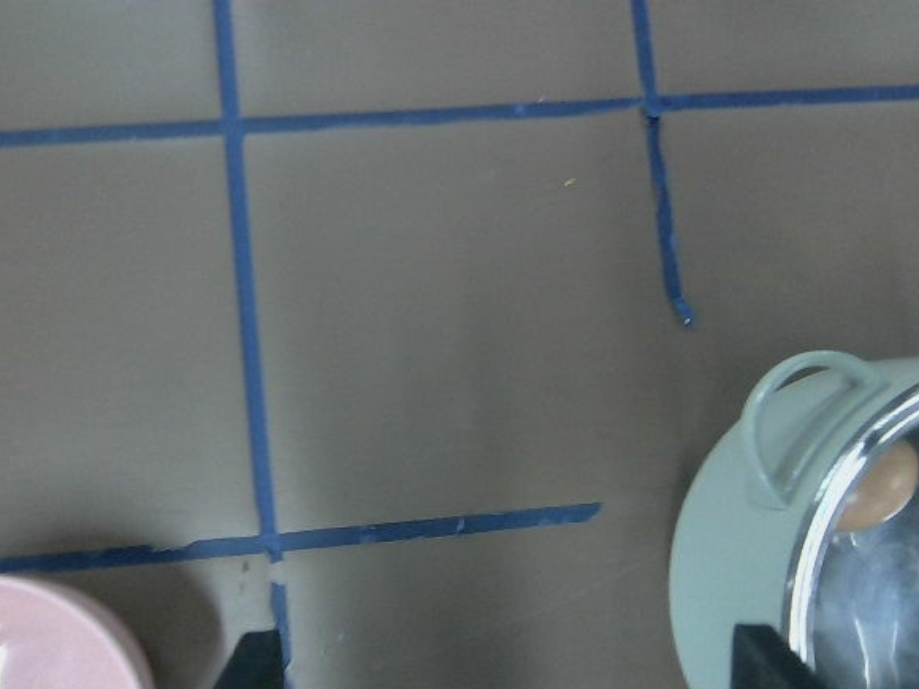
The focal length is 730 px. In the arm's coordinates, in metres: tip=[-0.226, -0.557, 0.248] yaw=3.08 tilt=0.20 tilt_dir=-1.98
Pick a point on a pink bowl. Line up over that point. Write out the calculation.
Pink bowl: at (40, 673)
Going straight down, the gripper lands at: (437, 520)
Gap right in the picture: about -0.212 m
Gap up in the picture: about -0.076 m
Picture right, in the arm's axes = (cos(yaw), sin(yaw)) = (cos(3.08), sin(3.08)) = (-0.998, 0.062)
Picture up, in the arm's axes = (-sin(yaw), cos(yaw)) = (-0.062, -0.998)
Move = gap right * picture right + gap up * picture up = -0.212 * (-0.998, 0.062) + (-0.076) * (-0.062, -0.998) = (0.216, 0.063) m
Target = tip + move = (-0.226, -0.557) + (0.216, 0.063) = (-0.010, -0.494) m
Distance to move = sqrt(0.216^2 + 0.063^2) = 0.225 m
Lined up before moving (within 0.02 m)? 0.225 >= 0.02, so no
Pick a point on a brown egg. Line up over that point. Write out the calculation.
Brown egg: at (886, 490)
Going straight down, the gripper lands at: (437, 520)
Gap right in the picture: about 0.214 m
Gap up in the picture: about 0.018 m
Picture right, in the arm's axes = (cos(yaw), sin(yaw)) = (cos(3.08), sin(3.08)) = (-0.998, 0.062)
Picture up, in the arm's axes = (-sin(yaw), cos(yaw)) = (-0.062, -0.998)
Move = gap right * picture right + gap up * picture up = 0.214 * (-0.998, 0.062) + 0.018 * (-0.062, -0.998) = (-0.215, -0.005) m
Target = tip + move = (-0.226, -0.557) + (-0.215, -0.005) = (-0.441, -0.562) m
Distance to move = sqrt((-0.215)^2 + (-0.005)^2) = 0.215 m
Lined up before moving (within 0.02 m)? 0.215 >= 0.02, so no
